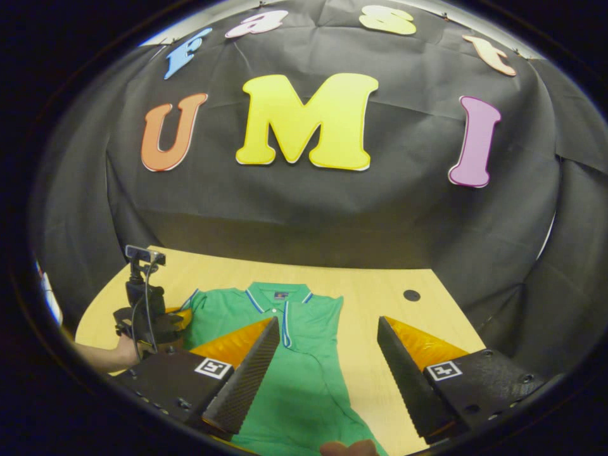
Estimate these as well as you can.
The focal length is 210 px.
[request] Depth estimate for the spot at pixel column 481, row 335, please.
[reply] In camera coordinates, the spot at pixel column 481, row 335 has a depth of 49.5 cm.
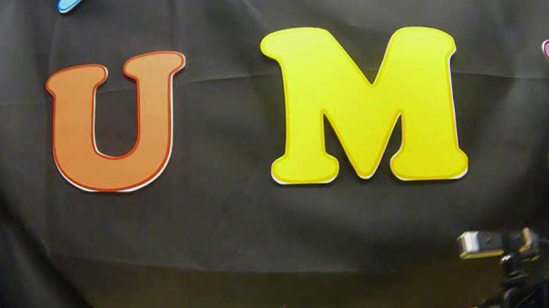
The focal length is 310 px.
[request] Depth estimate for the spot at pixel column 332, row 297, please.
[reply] In camera coordinates, the spot at pixel column 332, row 297 has a depth of 44.4 cm.
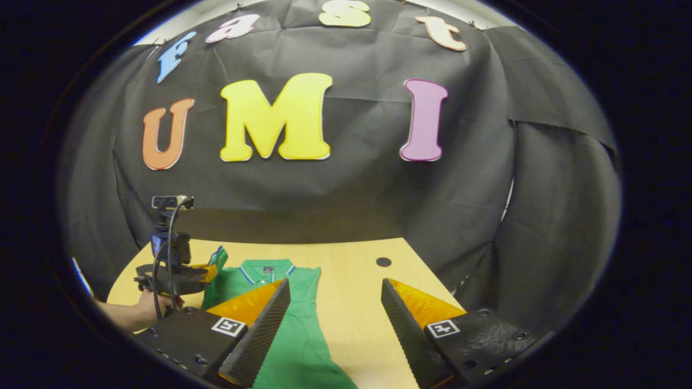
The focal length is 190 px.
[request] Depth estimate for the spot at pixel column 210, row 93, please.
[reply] In camera coordinates, the spot at pixel column 210, row 93 has a depth of 41.8 cm.
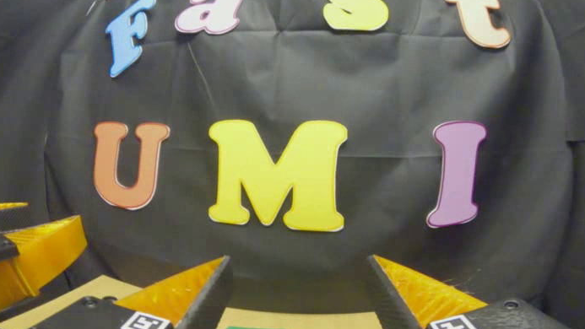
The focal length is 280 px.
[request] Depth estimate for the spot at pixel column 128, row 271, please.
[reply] In camera coordinates, the spot at pixel column 128, row 271 has a depth of 70.0 cm.
